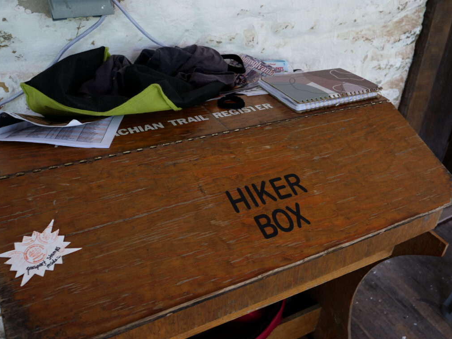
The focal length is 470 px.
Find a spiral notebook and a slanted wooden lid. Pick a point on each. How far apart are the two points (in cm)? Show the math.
Spiral notebook: at (319, 88), depth: about 115.0 cm
Slanted wooden lid: at (194, 209), depth: about 85.2 cm
Offset across the image: about 39.4 cm
Depth offset = 115.0 - 85.2 = 29.8 cm
Distance = sqrt(offset across the image^2 + depth offset^2) = sqrt(39.4^2 + 29.8^2) = 49.4 cm
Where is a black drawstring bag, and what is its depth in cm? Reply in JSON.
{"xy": [131, 81], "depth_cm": 100.5}
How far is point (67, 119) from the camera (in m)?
0.959
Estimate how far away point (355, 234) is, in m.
0.885
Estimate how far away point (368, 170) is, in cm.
100.0
